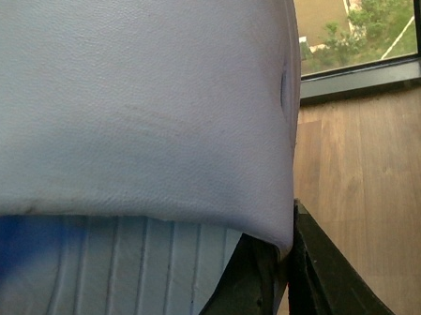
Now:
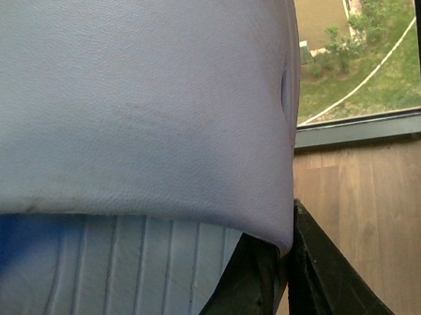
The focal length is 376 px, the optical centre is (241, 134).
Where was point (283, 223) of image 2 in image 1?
on the gripper
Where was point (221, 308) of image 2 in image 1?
on the gripper
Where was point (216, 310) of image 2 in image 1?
on the gripper
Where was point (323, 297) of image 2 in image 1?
on the gripper
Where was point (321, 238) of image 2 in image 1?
on the gripper
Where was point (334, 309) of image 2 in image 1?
on the gripper
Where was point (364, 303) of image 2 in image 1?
on the gripper
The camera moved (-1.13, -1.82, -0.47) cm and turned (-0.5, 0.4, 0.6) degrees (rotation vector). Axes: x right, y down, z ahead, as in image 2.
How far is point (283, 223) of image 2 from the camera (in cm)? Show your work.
Same point in image 1: it moves with the camera, so can't triangulate
Estimated depth: about 8.0 cm
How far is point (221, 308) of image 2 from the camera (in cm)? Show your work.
Same point in image 1: it moves with the camera, so can't triangulate
Estimated depth: about 6.3 cm
